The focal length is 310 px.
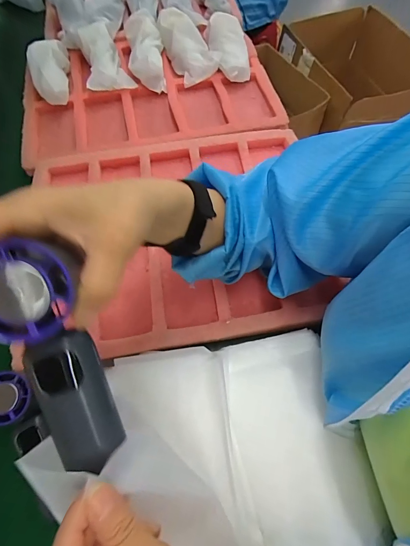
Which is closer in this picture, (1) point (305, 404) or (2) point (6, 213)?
(2) point (6, 213)

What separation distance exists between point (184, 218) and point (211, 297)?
17.6cm

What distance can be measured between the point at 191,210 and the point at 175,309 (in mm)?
186

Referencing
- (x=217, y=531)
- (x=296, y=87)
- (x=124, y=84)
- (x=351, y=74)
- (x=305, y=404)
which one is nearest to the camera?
(x=217, y=531)

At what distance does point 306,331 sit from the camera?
370 millimetres

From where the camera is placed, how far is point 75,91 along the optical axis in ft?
1.916

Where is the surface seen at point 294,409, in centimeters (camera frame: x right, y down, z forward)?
(9.2, 14.0, 31.5)

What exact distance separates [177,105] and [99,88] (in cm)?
14.7

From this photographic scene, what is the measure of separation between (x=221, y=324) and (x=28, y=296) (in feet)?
0.812

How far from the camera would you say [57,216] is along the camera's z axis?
17.7 cm

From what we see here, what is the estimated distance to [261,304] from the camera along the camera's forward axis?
39.9 cm

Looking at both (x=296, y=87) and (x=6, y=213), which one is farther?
(x=296, y=87)

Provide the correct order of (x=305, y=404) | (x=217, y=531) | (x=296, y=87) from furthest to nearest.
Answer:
(x=296, y=87) > (x=305, y=404) > (x=217, y=531)

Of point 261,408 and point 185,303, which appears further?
point 185,303

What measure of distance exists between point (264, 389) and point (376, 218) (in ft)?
0.671

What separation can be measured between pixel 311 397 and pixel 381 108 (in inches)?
40.08

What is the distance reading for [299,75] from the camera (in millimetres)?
1056

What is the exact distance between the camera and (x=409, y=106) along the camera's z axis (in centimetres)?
96.1

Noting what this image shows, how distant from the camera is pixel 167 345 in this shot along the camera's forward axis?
0.367m

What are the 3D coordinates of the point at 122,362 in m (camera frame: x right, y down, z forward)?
(-0.094, 0.101, 0.348)

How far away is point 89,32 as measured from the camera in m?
0.588

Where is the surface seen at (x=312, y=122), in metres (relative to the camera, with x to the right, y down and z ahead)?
(0.346, -0.484, 0.986)

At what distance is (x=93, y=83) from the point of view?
0.557 m
